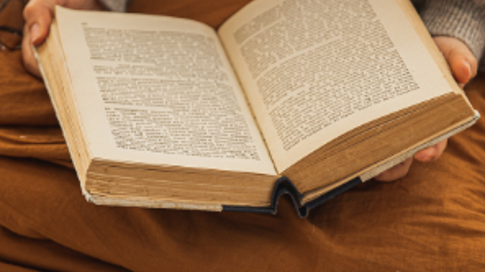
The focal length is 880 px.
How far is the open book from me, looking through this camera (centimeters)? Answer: ~60.1 cm
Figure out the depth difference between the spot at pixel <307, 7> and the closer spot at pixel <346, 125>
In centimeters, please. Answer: ~9.2 cm
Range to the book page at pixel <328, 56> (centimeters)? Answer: ~58.3 cm
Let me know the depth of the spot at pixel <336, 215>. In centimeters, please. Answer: ~60.1 cm
